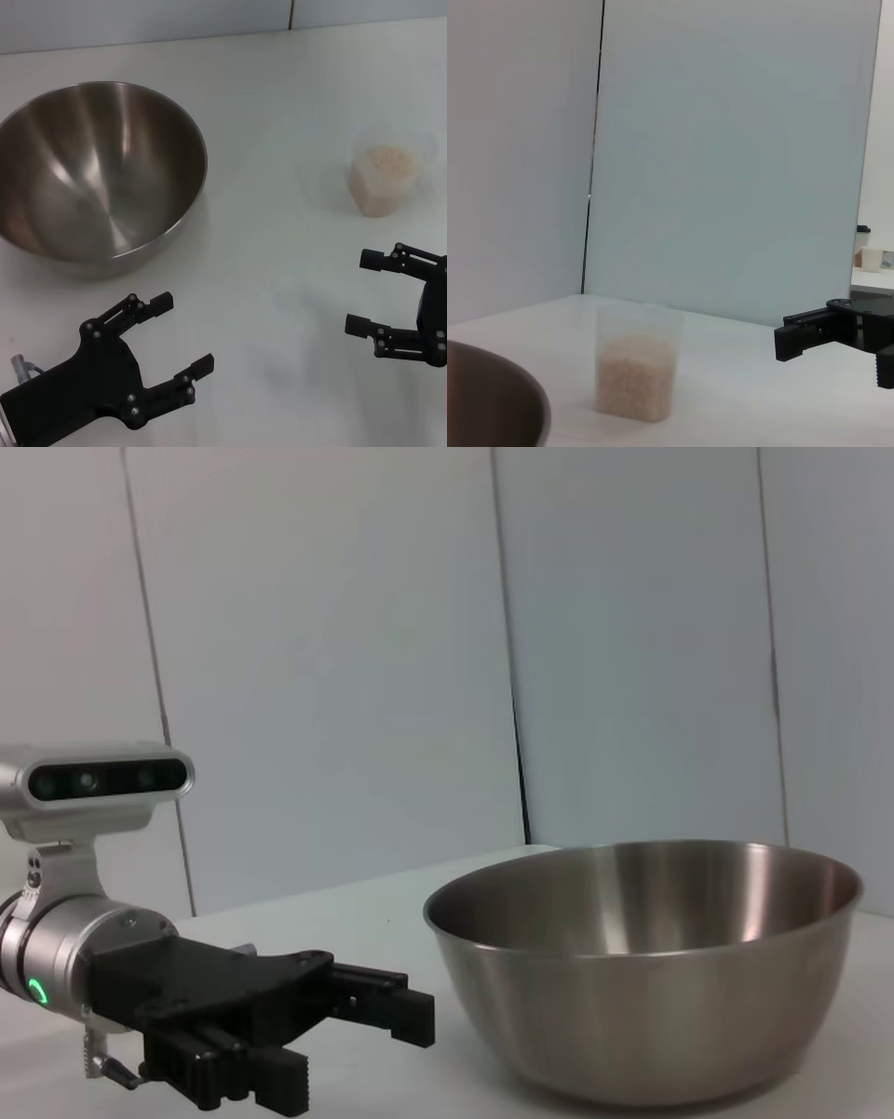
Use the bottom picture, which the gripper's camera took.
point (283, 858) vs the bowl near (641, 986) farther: Point (283, 858)
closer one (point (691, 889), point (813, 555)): Point (691, 889)
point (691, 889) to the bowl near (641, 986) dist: 15.8cm
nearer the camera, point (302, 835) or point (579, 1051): Point (579, 1051)
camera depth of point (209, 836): 87.8cm
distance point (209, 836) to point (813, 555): 61.9cm
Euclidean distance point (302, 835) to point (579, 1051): 59.2cm
